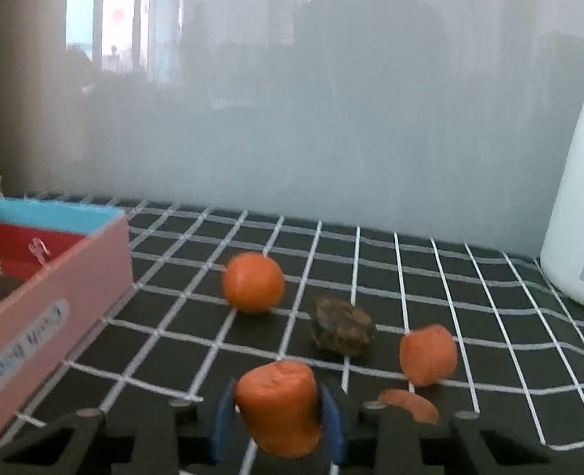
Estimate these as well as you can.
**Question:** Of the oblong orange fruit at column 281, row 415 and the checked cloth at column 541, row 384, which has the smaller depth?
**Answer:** oblong orange fruit

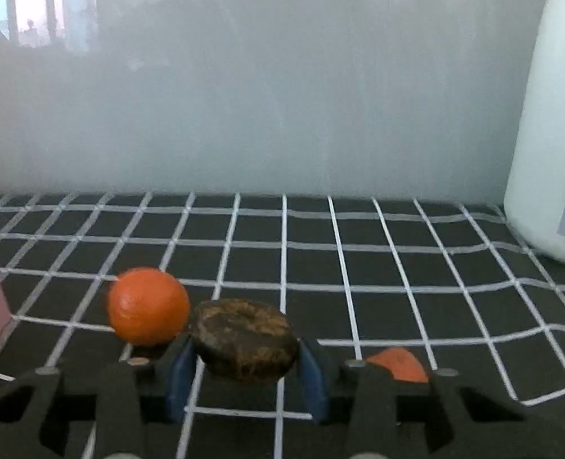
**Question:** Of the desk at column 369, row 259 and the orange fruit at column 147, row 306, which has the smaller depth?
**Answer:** orange fruit

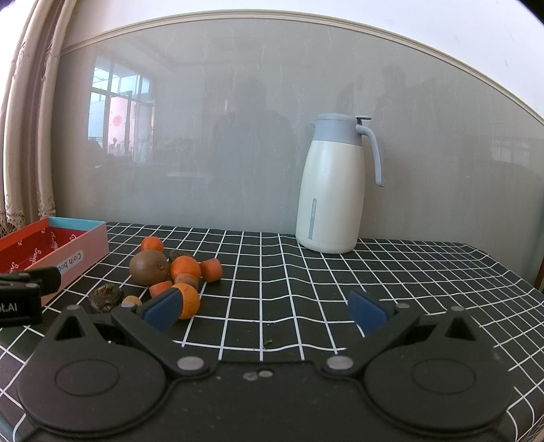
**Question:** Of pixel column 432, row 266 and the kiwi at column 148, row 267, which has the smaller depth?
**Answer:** kiwi at column 148, row 267

